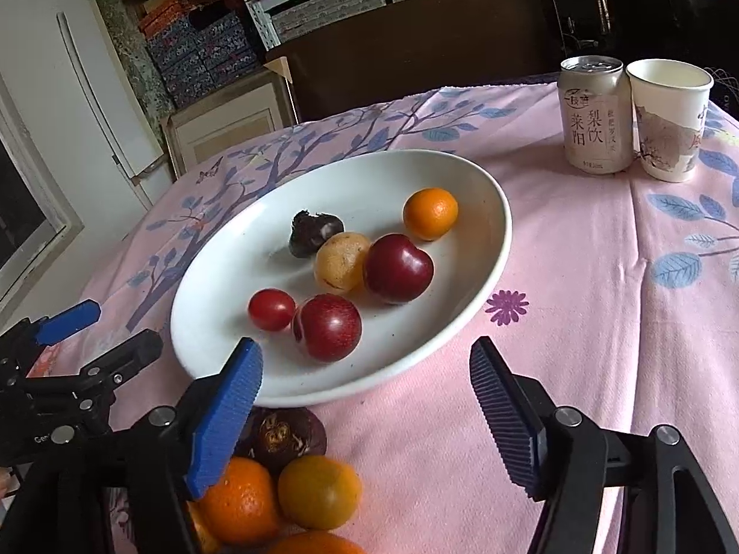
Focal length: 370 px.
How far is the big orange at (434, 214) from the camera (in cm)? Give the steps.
Real size ≈ 3.5 cm
Edge pixels: (409, 198), (451, 226)
Size in the image = √((451 - 409)² + (226 - 198)²) = 50 px
Depth = focal length × real size / size in the image = 370 × 3.5 / 50 = 25.9 cm
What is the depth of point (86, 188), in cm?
110.4
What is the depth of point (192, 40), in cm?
122.0
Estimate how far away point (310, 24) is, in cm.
107.2
